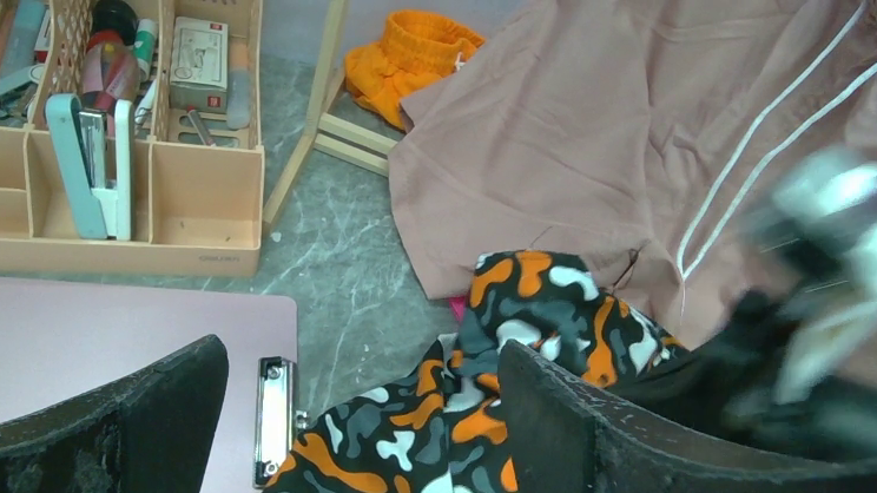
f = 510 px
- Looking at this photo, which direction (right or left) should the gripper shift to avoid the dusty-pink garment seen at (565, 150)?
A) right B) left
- B) left
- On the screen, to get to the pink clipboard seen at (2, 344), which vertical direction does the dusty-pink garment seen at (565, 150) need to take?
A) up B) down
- B) down
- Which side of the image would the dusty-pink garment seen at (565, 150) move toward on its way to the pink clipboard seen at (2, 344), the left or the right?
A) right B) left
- B) left
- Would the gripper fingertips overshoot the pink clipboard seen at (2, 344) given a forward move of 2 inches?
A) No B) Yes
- A) No
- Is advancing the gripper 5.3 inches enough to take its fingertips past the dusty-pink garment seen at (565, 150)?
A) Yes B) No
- B) No
